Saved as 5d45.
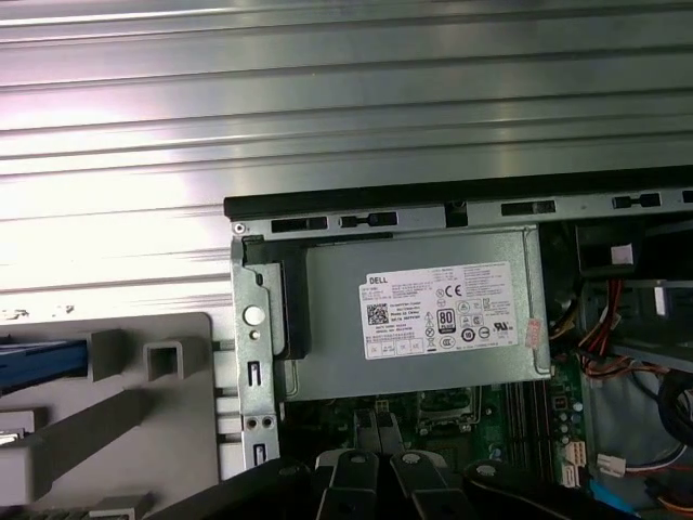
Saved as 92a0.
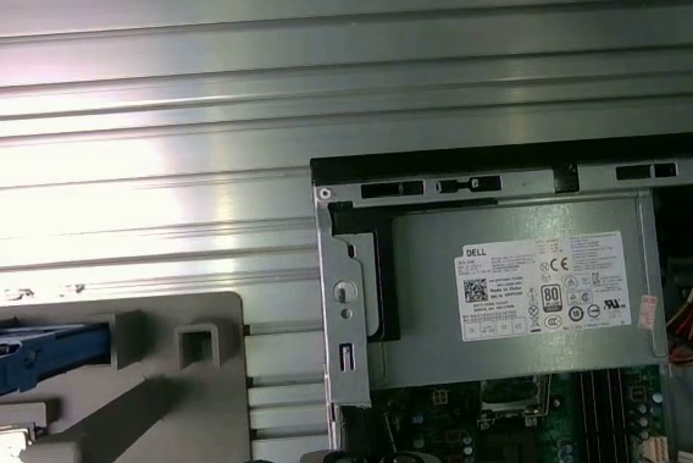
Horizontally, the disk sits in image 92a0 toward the left.
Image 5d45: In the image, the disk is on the left.
